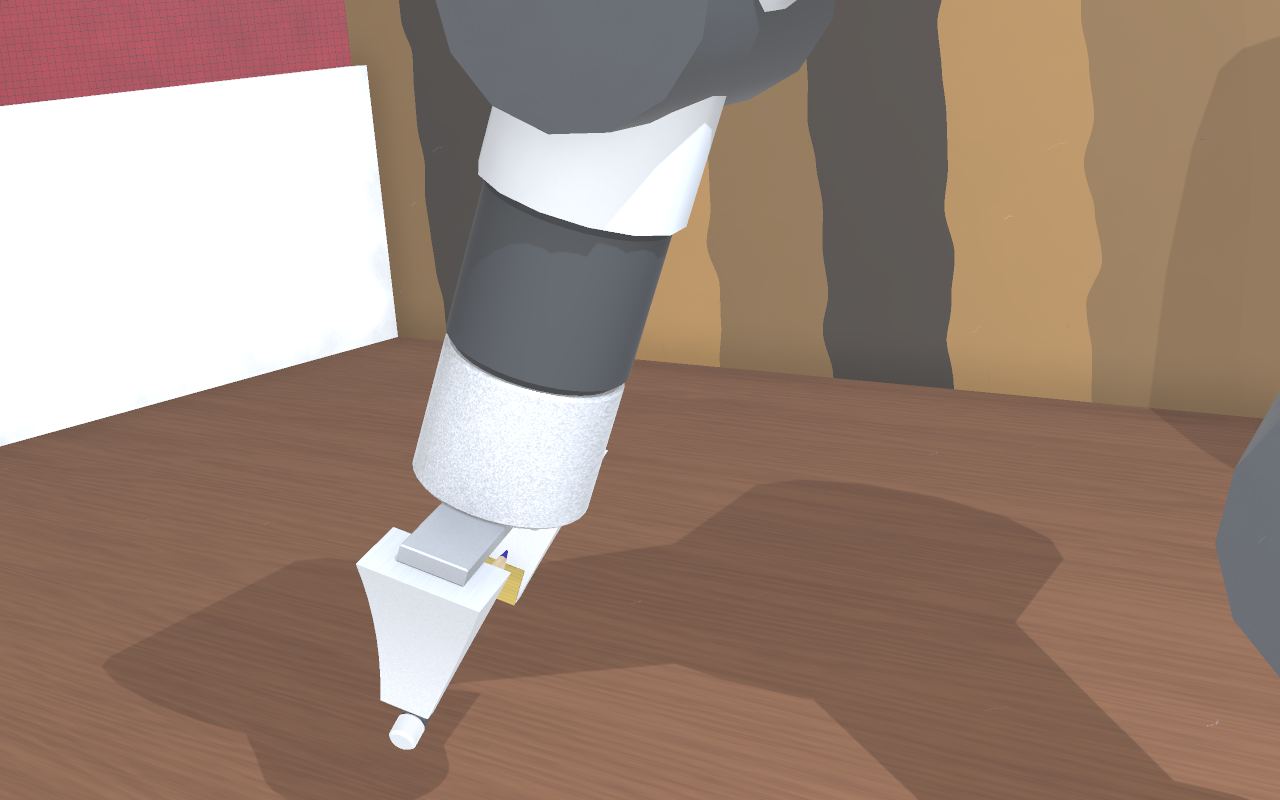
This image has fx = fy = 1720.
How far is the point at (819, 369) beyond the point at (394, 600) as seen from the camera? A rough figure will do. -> Approx. 82 cm.
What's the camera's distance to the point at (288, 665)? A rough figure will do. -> Approx. 83 cm.
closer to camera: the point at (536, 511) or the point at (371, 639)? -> The point at (536, 511).
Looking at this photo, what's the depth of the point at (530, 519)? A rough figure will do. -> Approx. 54 cm.
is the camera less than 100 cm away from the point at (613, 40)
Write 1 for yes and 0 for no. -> 1
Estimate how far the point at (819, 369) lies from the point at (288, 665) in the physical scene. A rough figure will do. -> Approx. 61 cm.
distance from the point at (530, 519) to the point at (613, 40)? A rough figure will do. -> Approx. 16 cm.
